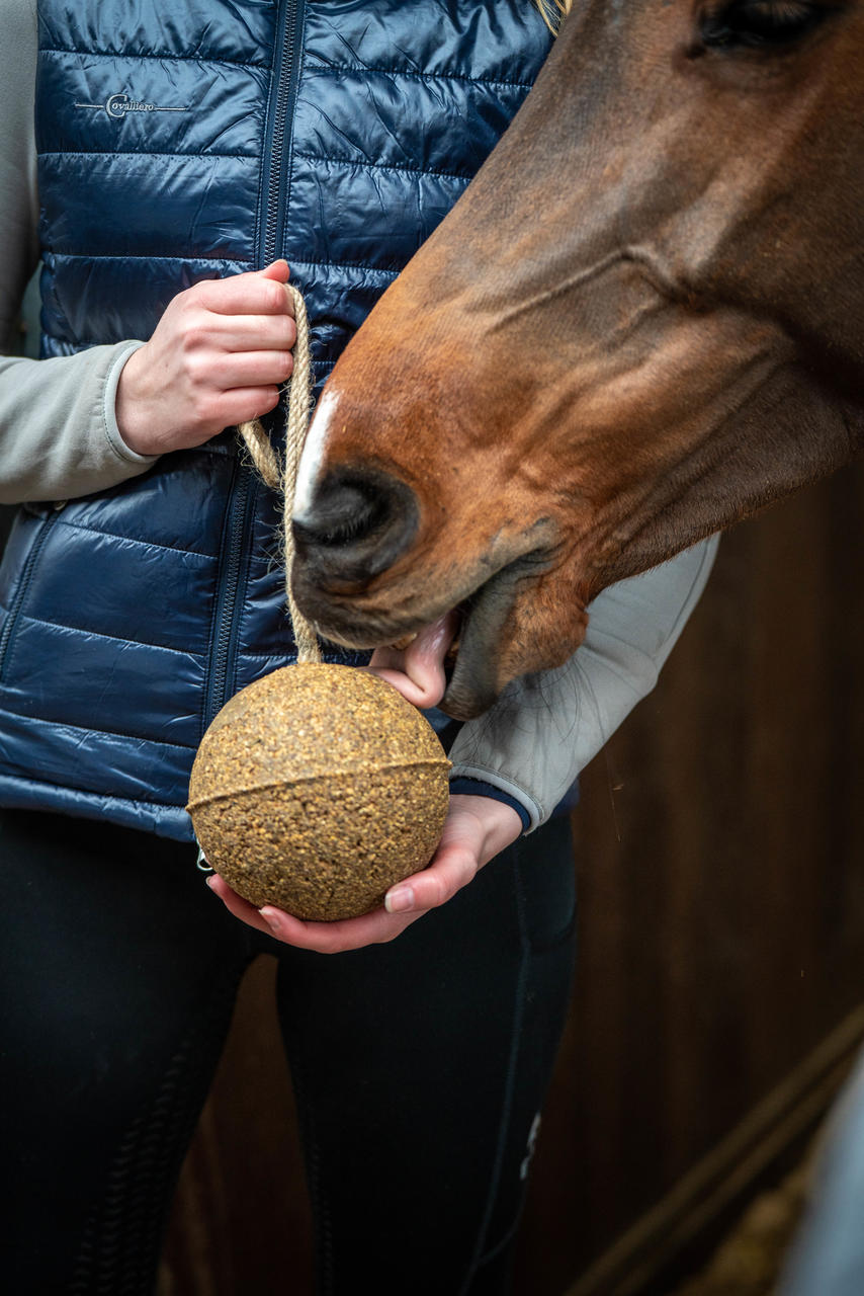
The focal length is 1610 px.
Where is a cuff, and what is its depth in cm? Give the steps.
Position in the image: (111, 410)
Opposite edges: (115, 356), (125, 462)
Span in the image = √((125 − 115)² + (462 − 356)²) = 106 px
True span ≈ 6.0 cm
Distance from the camera = focal length × true span ÷ span in the image = 1610 × 6.0 ÷ 106 = 91.1 cm
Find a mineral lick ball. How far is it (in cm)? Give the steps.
Position in the image: (319, 791)
Opposite edges: (194, 827), (443, 752)
Span in the image = √((443 − 194)² + (827 − 752)²) = 260 px
True span ≈ 12.9 cm
Distance from the camera = focal length × true span ÷ span in the image = 1610 × 12.9 ÷ 260 = 79.9 cm
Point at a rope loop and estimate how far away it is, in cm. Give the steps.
Position in the image: (291, 463)
Opposite edges: (286, 284), (299, 660)
Span in the image = √((299 − 286)² + (660 − 284)²) = 376 px
True span ≈ 20.4 cm
Distance from the camera = focal length × true span ÷ span in the image = 1610 × 20.4 ÷ 376 = 87.4 cm
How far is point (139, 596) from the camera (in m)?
0.950
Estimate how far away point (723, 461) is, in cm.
89.7
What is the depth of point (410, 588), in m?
0.823
